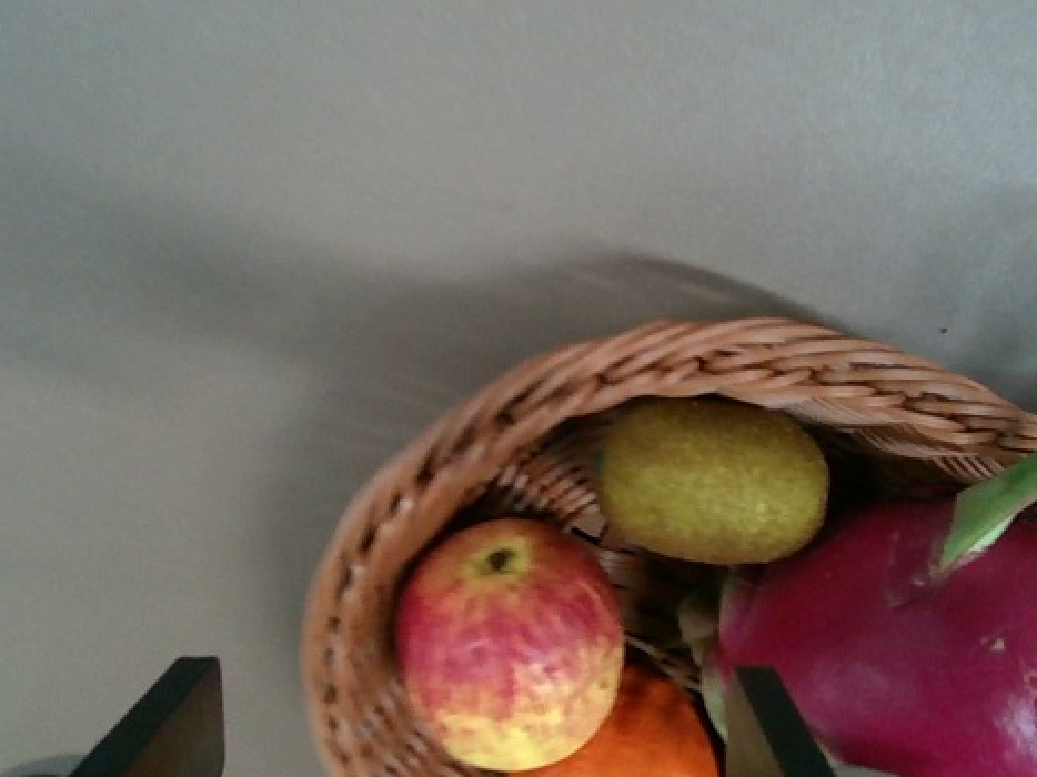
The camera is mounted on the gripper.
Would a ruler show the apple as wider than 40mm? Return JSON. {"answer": true}
